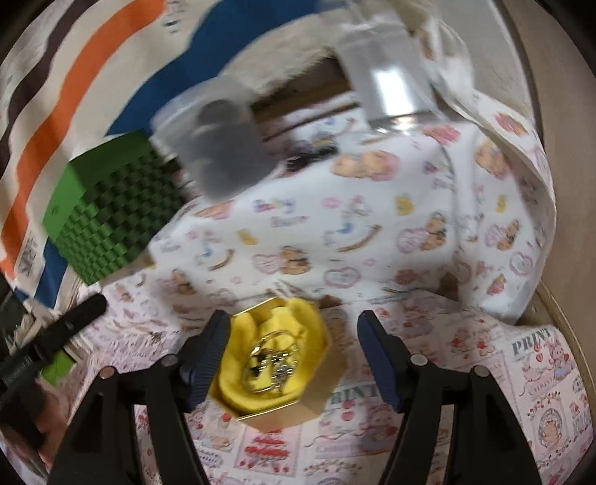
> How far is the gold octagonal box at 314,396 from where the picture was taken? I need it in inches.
Roughly 5.5 in from the viewpoint.
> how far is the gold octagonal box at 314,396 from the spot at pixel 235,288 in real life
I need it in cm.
Around 13.8 cm.
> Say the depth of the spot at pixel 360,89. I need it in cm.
It's 17.6 cm away.
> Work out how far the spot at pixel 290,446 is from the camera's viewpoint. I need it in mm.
Around 127 mm.
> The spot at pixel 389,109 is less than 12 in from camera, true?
yes
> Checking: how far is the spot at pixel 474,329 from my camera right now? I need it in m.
I'd estimate 0.147 m.
